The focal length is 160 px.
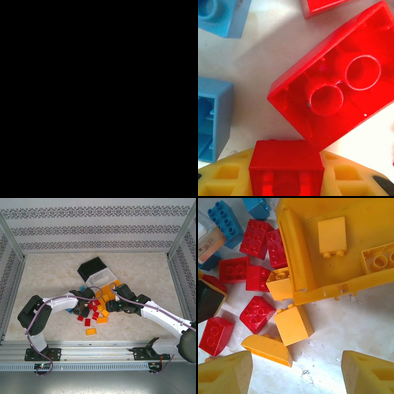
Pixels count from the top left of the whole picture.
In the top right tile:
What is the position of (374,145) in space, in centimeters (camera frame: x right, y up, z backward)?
(4.6, -2.8, -9.6)

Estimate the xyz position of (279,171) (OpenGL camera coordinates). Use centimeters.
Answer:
(-0.7, -3.0, -6.4)

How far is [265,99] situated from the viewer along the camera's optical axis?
3.26 inches

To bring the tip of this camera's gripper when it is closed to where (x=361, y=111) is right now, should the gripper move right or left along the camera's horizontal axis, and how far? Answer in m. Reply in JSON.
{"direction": "right", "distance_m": 0.030}

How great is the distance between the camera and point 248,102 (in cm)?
8.3

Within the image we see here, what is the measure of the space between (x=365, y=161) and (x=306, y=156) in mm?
50

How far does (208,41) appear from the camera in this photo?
0.235ft

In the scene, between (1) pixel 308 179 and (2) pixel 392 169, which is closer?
(1) pixel 308 179

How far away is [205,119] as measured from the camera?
72mm

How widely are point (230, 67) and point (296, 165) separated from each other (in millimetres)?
54

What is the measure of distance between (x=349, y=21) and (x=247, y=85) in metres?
0.053

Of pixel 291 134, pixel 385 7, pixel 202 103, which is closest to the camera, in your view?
pixel 385 7

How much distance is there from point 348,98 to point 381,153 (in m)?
0.055

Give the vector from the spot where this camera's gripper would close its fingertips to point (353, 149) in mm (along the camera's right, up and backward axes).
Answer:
(39, 5, -3)

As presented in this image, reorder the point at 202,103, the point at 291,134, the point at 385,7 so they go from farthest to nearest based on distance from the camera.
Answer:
1. the point at 291,134
2. the point at 202,103
3. the point at 385,7

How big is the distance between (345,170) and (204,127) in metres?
0.068

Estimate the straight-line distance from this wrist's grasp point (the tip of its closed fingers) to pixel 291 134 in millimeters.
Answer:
15

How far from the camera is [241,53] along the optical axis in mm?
74

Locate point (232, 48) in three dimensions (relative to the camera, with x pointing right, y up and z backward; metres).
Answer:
(-0.030, 0.023, -0.073)

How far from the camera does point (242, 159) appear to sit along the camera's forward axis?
0.243 feet

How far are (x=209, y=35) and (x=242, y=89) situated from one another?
0.096ft

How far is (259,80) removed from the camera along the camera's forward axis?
7.9 cm

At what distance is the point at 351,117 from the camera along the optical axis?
6.4 cm

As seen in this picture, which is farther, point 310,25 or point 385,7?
point 310,25

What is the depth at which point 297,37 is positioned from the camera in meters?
0.073
